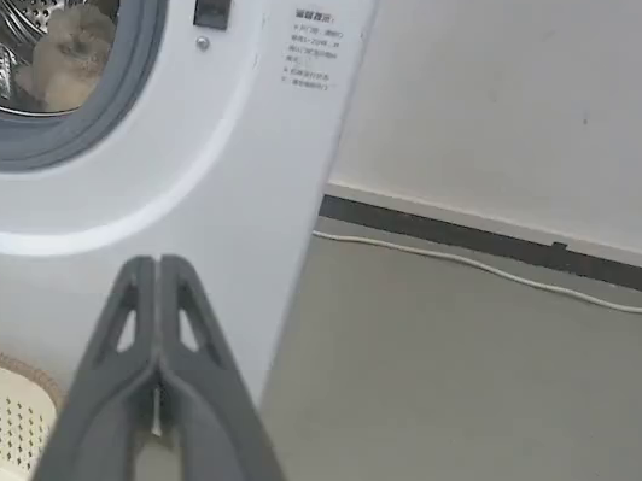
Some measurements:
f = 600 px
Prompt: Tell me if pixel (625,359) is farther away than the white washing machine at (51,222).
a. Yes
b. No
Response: a

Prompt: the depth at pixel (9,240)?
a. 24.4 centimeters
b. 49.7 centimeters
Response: b

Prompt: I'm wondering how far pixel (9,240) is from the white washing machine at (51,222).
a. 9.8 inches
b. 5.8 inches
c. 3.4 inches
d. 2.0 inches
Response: d

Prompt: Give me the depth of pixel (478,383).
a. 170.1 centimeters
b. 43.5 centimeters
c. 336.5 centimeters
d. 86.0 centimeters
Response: d

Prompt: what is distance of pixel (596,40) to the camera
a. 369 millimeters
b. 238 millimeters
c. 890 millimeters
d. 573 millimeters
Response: c

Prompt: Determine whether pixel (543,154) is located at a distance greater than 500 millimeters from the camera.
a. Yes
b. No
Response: a

